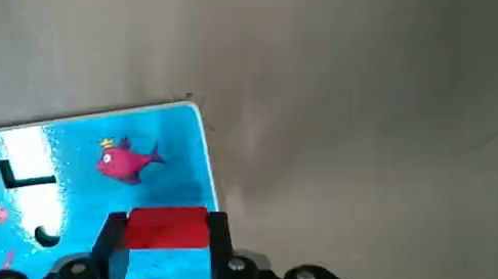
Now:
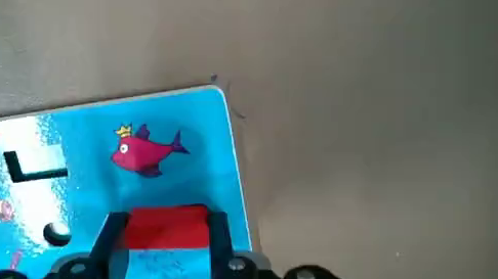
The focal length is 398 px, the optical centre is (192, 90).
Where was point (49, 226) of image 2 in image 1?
[40, 228]
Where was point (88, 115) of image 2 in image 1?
[74, 128]
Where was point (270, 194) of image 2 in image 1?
[241, 200]
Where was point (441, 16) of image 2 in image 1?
[395, 40]
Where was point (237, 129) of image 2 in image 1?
[210, 141]
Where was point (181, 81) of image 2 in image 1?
[159, 97]
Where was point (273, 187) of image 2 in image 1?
[244, 194]
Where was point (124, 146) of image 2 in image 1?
[107, 156]
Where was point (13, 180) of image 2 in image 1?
[7, 186]
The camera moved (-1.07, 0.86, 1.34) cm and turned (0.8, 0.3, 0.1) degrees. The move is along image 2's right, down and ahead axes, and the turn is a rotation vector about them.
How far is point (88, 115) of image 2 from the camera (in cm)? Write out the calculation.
Same point in image 1: (74, 128)
Lens distortion: small
Without the rotation = (74, 128) rotated by (-0.8, -0.3, -0.1) degrees = (72, 134)
Parallax in y = 134 - 115 = 19 px
Pixels from centre = 134 - 90 = 44 px
Depth = (focal length * move down - pixels from centre * move ahead) / parallax = (398 * 0.86 - 44 * 1.34) / 19 = (342.28 - 58.96) / 19 = 283.32 / 19 = 14.9 cm
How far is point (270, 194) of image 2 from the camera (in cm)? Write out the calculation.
Same point in image 1: (241, 200)
Lens distortion: small
Without the rotation = (241, 200) rotated by (-0.8, -0.3, -0.1) degrees = (239, 206)
Parallax in x = 239 - 270 = -31 px
Pixels from centre = 239 - 192 = 47 px
Depth = (focal length * move right - pixels from centre * move ahead) / parallax = (398 * (-1.07) - 47 * 1.34) / (-31) = (-425.86 - 62.98) / (-31) = -488.84 / (-31) = 15.8 cm
